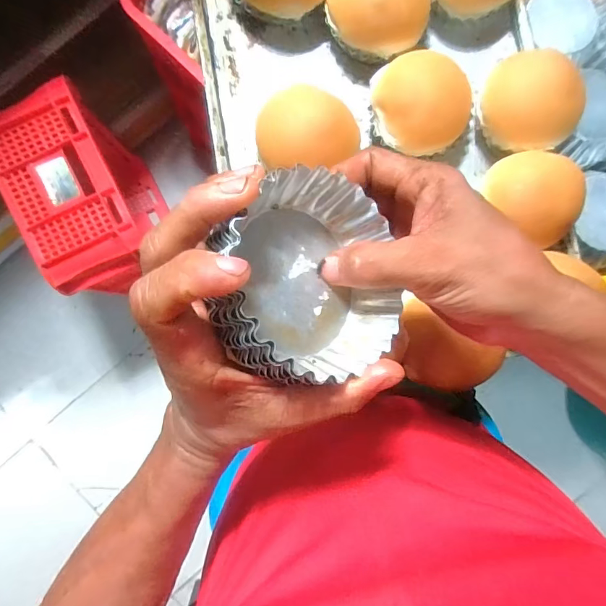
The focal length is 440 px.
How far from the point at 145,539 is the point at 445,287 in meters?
0.218

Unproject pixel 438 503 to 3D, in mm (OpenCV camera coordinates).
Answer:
(75, 111, 246)

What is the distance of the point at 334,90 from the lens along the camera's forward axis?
1.448ft

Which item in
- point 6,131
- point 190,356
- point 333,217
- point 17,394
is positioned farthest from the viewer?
point 17,394

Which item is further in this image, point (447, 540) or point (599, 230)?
point (599, 230)

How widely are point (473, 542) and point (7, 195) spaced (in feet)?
2.881

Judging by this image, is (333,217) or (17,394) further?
(17,394)

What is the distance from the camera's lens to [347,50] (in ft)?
1.373

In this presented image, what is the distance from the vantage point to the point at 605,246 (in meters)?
0.434

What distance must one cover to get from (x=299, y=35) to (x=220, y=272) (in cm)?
38.2

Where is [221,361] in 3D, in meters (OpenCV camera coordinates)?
(-0.037, 0.027, 0.204)

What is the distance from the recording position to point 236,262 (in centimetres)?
17.1

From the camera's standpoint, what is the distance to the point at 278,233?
22.4 cm

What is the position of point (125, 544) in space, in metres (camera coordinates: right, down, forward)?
(-0.104, 0.142, 0.260)

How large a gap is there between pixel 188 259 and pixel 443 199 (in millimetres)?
133

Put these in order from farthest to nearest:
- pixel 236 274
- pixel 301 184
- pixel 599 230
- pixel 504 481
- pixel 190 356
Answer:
pixel 599 230 > pixel 504 481 > pixel 301 184 > pixel 190 356 > pixel 236 274

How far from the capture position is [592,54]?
1.651ft

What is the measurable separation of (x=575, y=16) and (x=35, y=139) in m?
0.829

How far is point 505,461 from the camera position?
0.315m

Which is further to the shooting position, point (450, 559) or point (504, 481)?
point (504, 481)

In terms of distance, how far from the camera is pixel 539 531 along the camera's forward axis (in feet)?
0.720

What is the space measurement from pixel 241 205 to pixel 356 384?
3.80 inches

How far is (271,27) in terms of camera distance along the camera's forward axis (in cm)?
44.0
